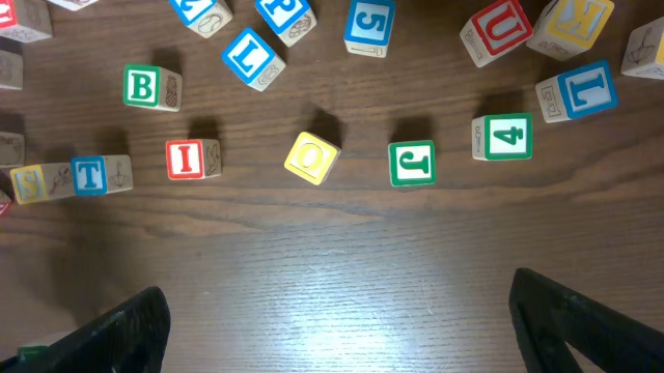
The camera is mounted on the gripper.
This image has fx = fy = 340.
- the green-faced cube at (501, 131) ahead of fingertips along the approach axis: 14.5 cm
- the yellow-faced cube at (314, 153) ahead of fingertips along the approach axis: 15.5 cm
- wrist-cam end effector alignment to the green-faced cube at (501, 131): 11.3 cm to the right, then 1.2 cm up
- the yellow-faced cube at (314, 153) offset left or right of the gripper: 1.1 cm to the left
